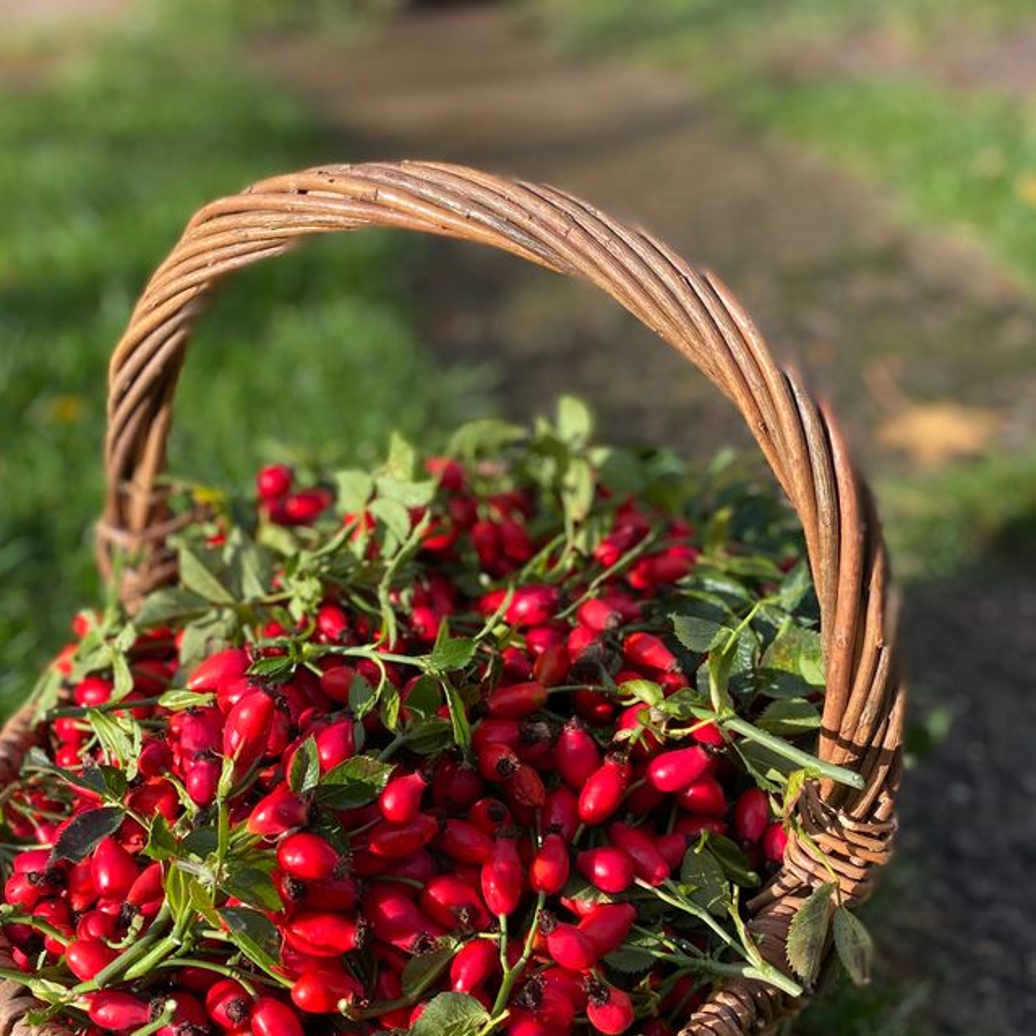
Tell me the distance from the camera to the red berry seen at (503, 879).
Seen from the camera, the red berry seen at (503, 879) lies at a depth of 48.4 centimetres.
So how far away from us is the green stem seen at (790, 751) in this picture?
The camera is separated from the green stem seen at (790, 751) by 48.2 centimetres.
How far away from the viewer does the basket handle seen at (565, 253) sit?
From the lens, the basket handle seen at (565, 253) is about 46.5 centimetres away.
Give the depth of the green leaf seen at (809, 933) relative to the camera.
The green leaf seen at (809, 933) sits 47.7 centimetres from the camera.
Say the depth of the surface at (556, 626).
The distance between the lens and the surface at (556, 626) is 54.4 centimetres.
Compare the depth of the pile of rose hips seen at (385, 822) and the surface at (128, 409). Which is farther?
Measured from the camera, the farther of the pile of rose hips seen at (385, 822) and the surface at (128, 409) is the surface at (128, 409).
